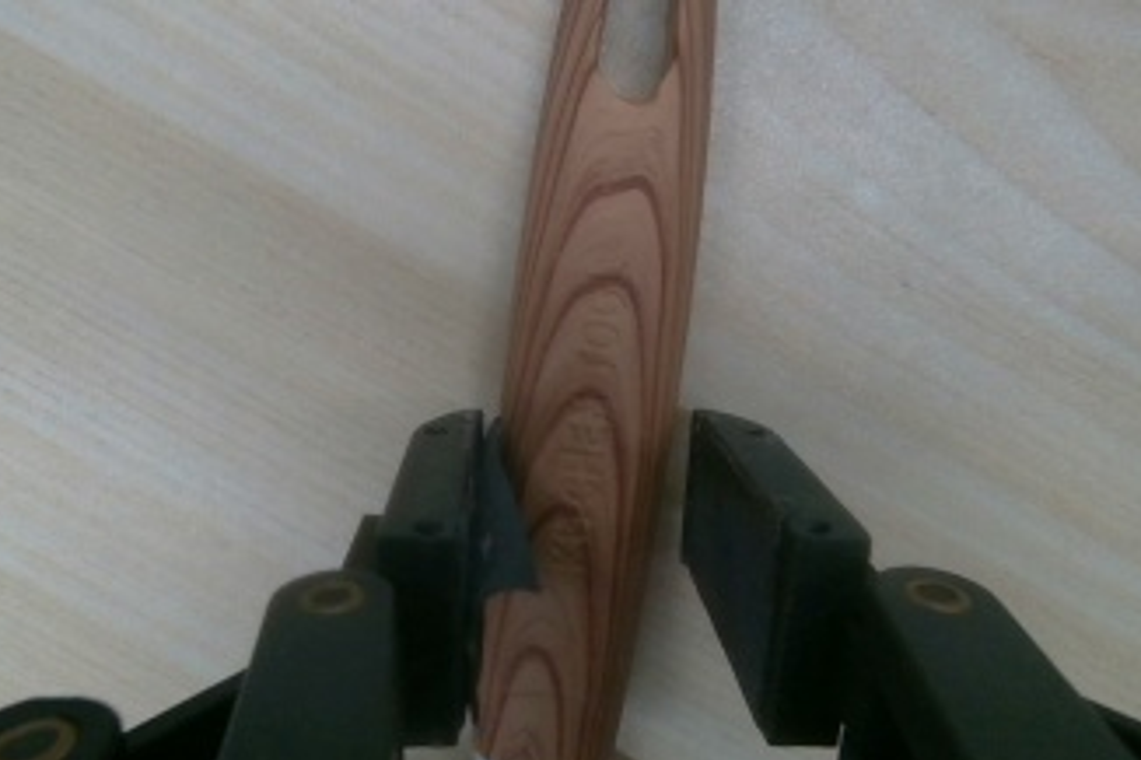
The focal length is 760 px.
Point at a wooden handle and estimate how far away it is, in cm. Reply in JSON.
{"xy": [617, 162], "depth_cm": 10.0}
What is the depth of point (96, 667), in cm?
13.7
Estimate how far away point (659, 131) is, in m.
0.099
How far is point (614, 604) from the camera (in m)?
0.092
